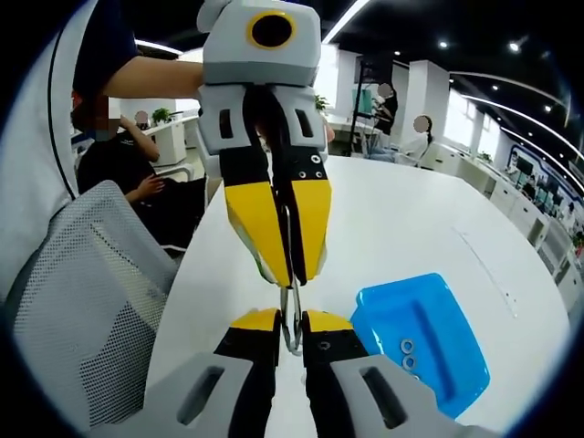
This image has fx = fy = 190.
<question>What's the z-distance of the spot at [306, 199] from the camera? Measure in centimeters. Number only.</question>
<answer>9.1</answer>
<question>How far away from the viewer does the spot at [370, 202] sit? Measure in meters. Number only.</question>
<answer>0.424</answer>
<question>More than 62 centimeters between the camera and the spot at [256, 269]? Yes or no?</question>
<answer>no</answer>
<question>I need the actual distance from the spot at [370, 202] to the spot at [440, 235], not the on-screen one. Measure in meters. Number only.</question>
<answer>0.186</answer>
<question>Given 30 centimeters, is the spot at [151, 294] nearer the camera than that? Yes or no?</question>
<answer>yes</answer>
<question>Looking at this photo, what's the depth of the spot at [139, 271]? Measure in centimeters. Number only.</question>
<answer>18.5</answer>
